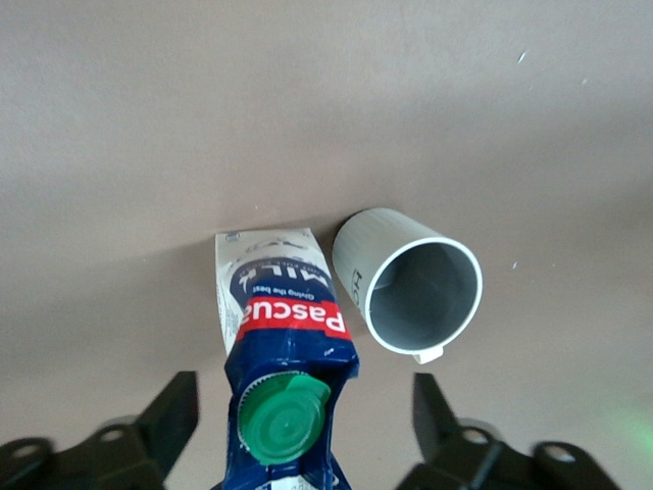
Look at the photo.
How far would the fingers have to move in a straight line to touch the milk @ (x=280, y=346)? 3.6cm.
